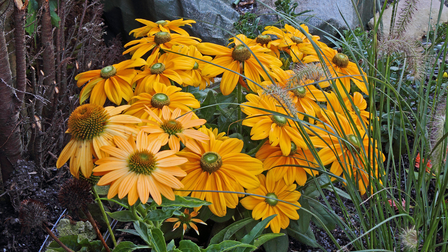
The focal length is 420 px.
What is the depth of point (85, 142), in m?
0.446
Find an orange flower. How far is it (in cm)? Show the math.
Pixel: (174, 129)
Edge pixels: (145, 121), (208, 137)
Apparent size = √((208 - 145)² + (137 - 121)²) = 65 px
Physical size ≈ 7.8 cm
Depth = focal length · physical size / apparent size = 420 · 7.8 / 65 = 50.4 cm
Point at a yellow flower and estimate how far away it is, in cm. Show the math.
Pixel: (140, 169)
Edge pixels: (96, 163), (184, 175)
Apparent size = √((184 - 96)² + (175 - 163)²) = 89 px
Physical size ≈ 9.1 cm
Depth = focal length · physical size / apparent size = 420 · 9.1 / 89 = 42.9 cm
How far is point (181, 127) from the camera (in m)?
0.505
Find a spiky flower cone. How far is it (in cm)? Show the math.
Pixel: (32, 215)
Edge pixels: (22, 233), (38, 201)
Apparent size = √((38 - 22)² + (233 - 201)²) = 36 px
Physical size ≈ 3.7 cm
Depth = focal length · physical size / apparent size = 420 · 3.7 / 36 = 43.2 cm
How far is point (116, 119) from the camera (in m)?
0.466
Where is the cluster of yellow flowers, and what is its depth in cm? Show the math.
Pixel: (206, 151)
Edge pixels: (70, 124), (368, 117)
Apparent size = √((368 - 70)² + (124 - 117)²) = 298 px
Physical size ≈ 40.4 cm
Depth = focal length · physical size / apparent size = 420 · 40.4 / 298 = 56.9 cm
